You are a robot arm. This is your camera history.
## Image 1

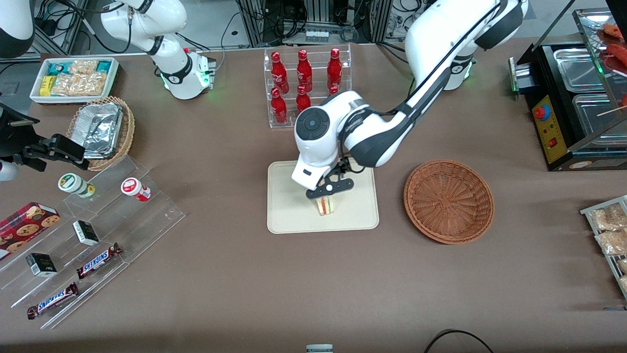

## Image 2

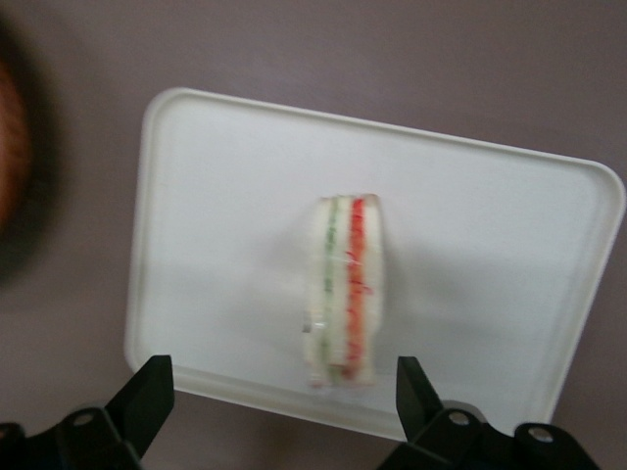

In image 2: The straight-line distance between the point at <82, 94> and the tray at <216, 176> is 13.4 cm.
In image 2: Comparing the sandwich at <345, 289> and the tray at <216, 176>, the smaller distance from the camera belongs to the sandwich.
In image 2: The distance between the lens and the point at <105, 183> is 33.4 cm.
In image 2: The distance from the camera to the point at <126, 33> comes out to 30.9 cm.
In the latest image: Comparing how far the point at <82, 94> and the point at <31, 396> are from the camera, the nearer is the point at <82, 94>.
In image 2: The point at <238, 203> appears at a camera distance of 32.5 cm.
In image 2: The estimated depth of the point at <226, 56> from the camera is 30.5 cm.
